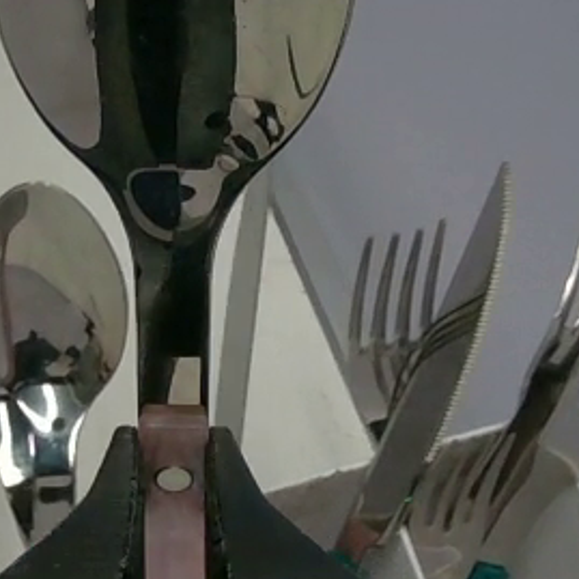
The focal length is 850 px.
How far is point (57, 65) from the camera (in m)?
0.110
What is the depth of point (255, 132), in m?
0.113
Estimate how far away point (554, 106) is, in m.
0.348
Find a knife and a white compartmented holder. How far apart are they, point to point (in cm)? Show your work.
Knife: pixel (433, 384), depth ≈ 23.1 cm
White compartmented holder: pixel (571, 562), depth ≈ 23.3 cm
Offset in the image plane ≈ 6.3 cm
Depth offset = 23.3 - 23.1 = 0.2 cm
Total distance = sqrt(offset in the image plane^2 + depth offset^2) = sqrt(6.3^2 + 0.2^2) = 6.3 cm
